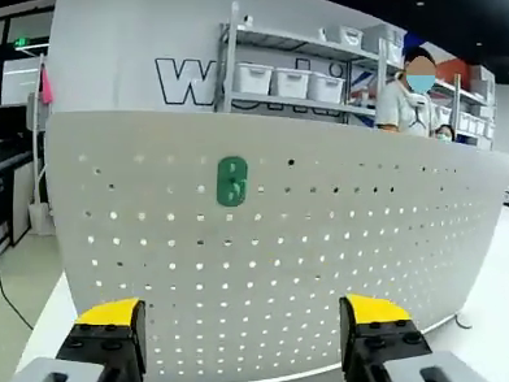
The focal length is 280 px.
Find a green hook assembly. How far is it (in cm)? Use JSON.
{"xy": [233, 181], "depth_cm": 23.5}
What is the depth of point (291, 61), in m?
2.750
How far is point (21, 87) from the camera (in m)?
2.438
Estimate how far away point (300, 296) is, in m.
0.284
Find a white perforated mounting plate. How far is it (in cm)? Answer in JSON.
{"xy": [342, 229], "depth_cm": 27.1}
